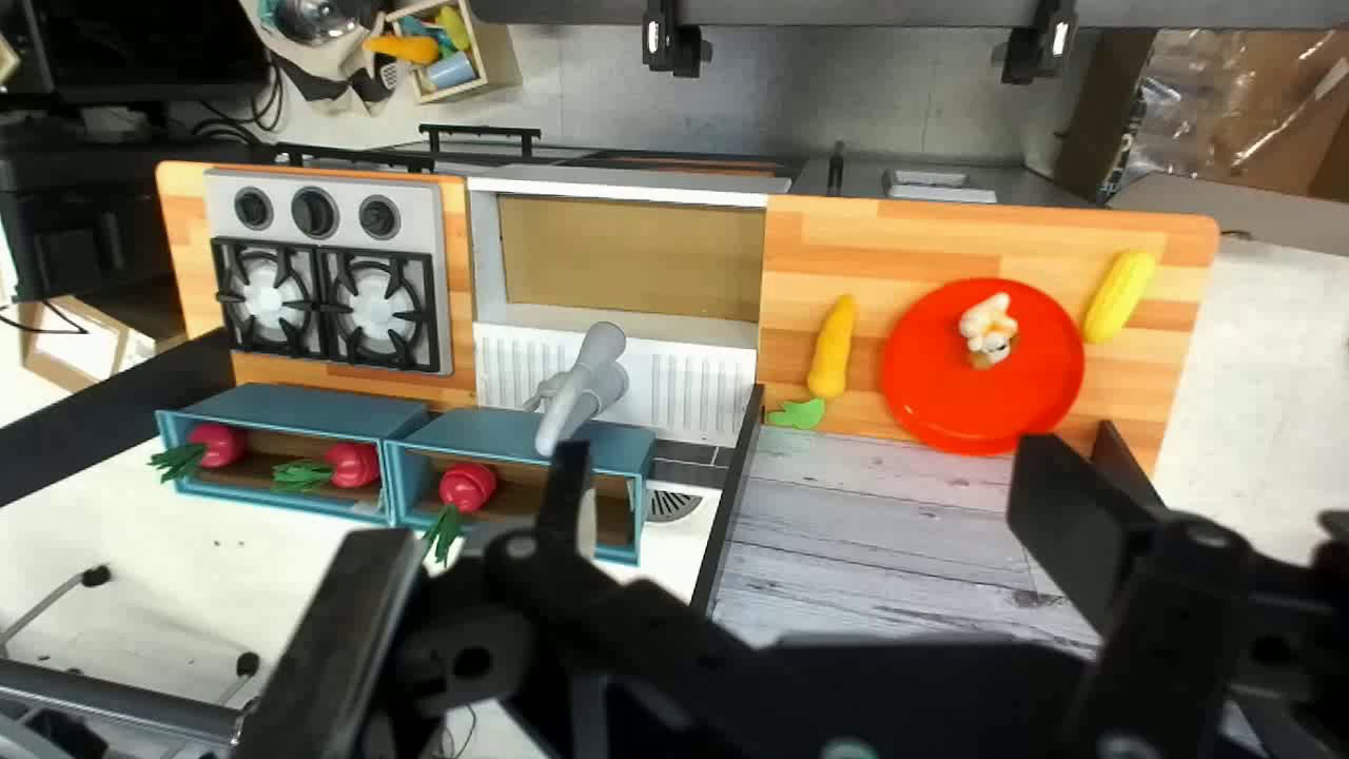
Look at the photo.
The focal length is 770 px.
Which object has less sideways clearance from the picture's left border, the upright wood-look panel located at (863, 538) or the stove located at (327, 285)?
the stove
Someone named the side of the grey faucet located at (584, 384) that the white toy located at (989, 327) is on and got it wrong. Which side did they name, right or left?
left
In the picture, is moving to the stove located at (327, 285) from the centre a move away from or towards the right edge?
away from
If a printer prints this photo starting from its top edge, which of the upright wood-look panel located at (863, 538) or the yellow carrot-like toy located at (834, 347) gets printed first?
the yellow carrot-like toy
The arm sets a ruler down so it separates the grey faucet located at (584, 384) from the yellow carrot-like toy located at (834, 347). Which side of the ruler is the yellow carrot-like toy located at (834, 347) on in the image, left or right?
right
